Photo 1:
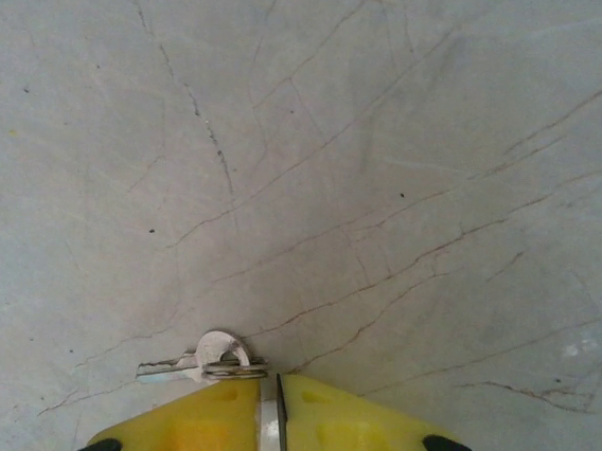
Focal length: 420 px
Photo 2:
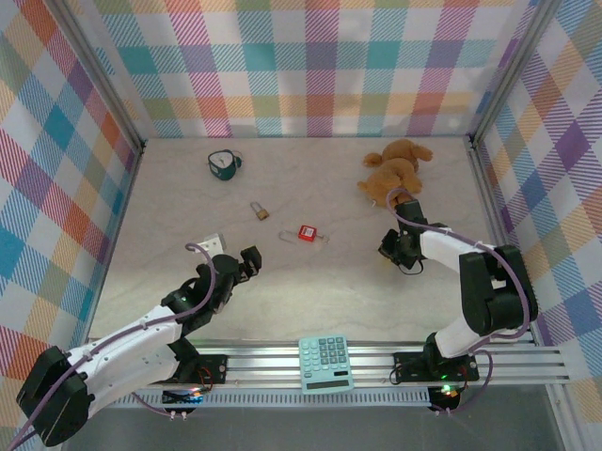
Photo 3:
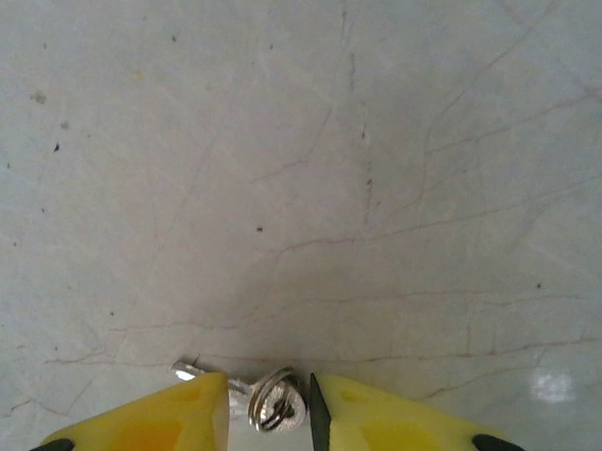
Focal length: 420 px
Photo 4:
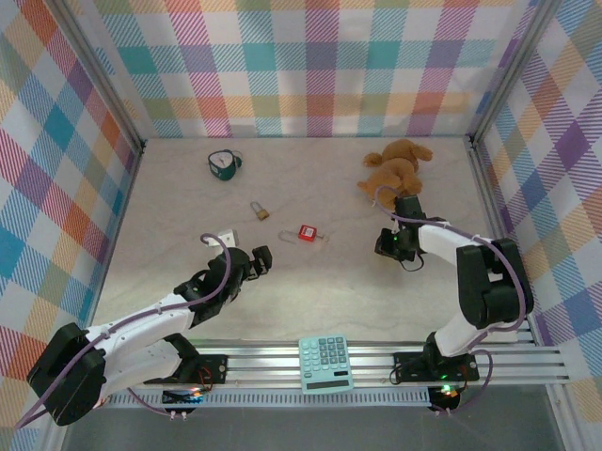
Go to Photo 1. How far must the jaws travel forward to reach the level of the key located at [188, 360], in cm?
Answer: 1.0 centimeters.
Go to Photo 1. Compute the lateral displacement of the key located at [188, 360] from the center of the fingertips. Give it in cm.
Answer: 2.0 centimeters to the left.
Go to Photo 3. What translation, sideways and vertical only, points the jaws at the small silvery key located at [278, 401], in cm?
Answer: 0.2 centimeters to the right, then 0.2 centimeters down.
